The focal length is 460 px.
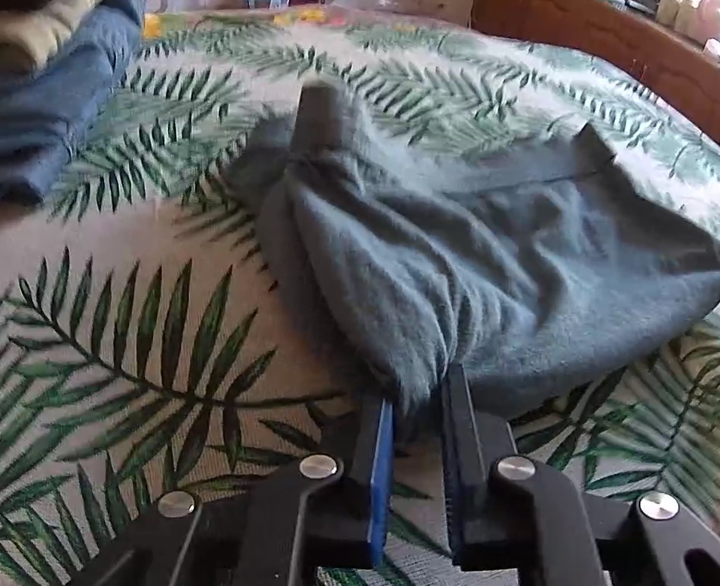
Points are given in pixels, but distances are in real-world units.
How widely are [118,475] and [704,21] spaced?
1.905 meters

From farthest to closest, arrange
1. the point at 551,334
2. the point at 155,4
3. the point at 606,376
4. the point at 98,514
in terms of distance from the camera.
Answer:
the point at 155,4 → the point at 606,376 → the point at 551,334 → the point at 98,514

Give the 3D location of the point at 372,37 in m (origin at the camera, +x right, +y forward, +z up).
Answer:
(0.006, 0.383, 0.233)

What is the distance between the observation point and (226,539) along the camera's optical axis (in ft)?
0.224

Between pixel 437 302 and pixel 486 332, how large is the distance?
0.063 feet

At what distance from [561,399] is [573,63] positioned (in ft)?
1.421

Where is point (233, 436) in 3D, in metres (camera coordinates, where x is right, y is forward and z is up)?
(-0.039, 0.135, -0.044)

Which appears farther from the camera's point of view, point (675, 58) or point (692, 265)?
point (675, 58)

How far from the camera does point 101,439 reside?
0.413 feet

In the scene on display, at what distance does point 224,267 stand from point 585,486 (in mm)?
155

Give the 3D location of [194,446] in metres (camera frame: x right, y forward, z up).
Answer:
(-0.051, 0.131, -0.047)

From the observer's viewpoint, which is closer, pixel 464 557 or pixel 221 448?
pixel 464 557

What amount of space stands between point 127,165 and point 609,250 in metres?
0.235

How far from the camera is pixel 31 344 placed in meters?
0.143

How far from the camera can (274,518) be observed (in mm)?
67

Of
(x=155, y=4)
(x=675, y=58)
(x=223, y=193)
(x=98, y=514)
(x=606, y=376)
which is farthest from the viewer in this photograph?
(x=155, y=4)

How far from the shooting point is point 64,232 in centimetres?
18.1

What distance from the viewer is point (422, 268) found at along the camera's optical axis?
0.142 metres

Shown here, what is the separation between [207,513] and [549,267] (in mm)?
138

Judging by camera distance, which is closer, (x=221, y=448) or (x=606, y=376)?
(x=221, y=448)

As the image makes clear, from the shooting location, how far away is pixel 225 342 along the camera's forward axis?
0.157 m

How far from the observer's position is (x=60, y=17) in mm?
156

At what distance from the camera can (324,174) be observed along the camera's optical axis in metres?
0.167
